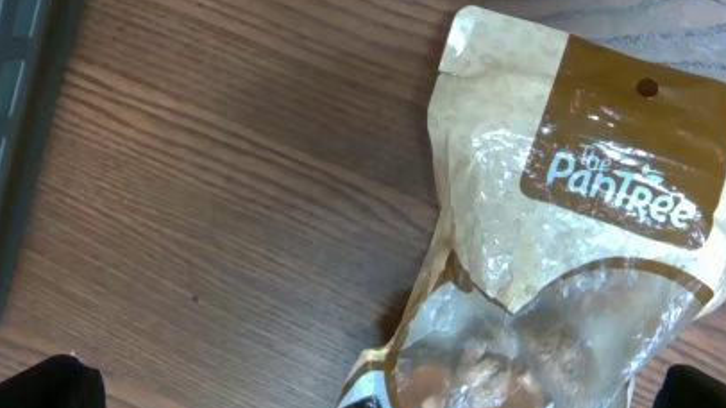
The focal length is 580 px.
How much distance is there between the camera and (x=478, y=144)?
22.2 cm

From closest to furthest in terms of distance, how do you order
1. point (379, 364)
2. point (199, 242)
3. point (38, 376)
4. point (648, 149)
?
point (38, 376)
point (648, 149)
point (379, 364)
point (199, 242)

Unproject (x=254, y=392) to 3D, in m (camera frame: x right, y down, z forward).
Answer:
(-0.058, 0.101, 0.314)

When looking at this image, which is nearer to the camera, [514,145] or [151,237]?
[514,145]

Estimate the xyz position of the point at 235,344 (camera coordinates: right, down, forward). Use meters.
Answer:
(-0.067, 0.074, 0.310)

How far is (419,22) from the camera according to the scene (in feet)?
0.83

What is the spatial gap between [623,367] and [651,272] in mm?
37

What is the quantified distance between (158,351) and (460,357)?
0.17m

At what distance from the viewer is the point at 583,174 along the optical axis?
0.702 feet

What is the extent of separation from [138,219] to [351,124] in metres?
0.13

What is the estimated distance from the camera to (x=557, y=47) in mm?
213

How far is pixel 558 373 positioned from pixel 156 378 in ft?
0.71

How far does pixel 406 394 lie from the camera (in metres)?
0.26

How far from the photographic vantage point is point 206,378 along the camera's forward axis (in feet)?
1.05

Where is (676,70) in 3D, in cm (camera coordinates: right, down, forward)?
(11.8, -5.0, 21.4)

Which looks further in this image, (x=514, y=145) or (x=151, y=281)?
(x=151, y=281)

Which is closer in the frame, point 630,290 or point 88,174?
point 630,290

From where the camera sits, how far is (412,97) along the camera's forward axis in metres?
0.26

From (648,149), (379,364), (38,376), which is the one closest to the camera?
(38,376)

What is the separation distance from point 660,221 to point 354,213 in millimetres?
132

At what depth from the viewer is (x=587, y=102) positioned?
0.21 meters

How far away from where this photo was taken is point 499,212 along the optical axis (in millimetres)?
228

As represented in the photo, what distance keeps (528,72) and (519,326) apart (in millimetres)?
102
